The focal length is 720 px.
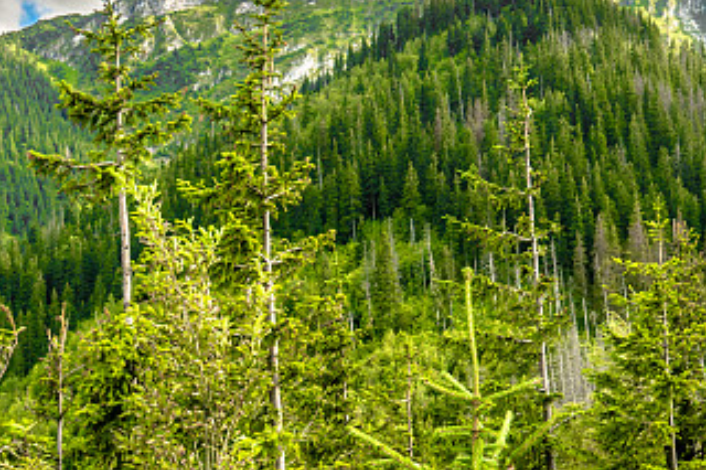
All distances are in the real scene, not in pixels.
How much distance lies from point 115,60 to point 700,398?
14618mm

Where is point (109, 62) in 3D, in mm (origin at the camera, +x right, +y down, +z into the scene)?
(-5109, -3645, 17209)

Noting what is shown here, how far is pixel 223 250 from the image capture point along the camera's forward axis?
50.1 ft

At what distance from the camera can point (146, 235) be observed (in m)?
13.2

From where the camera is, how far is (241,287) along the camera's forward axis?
15.3m

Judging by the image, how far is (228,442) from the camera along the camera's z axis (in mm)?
10736

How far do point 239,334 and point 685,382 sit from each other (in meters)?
8.40

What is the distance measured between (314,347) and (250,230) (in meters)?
3.33

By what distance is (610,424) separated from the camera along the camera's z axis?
13.8m

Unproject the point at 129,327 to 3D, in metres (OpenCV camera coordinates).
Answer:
(-3.67, 1.65, 12.98)

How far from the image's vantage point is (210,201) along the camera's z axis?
1579cm

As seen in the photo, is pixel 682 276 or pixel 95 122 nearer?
pixel 682 276

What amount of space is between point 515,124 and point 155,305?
10.6 m

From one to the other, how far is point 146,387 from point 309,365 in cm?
425

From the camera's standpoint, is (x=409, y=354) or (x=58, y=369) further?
(x=409, y=354)

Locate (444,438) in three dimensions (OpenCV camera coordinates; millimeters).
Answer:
(562, 1219, 4169)

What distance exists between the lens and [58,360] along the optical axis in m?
15.1

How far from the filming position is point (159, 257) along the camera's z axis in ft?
41.7

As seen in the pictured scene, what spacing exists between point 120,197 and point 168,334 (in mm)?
6502

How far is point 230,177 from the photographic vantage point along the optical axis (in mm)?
15703
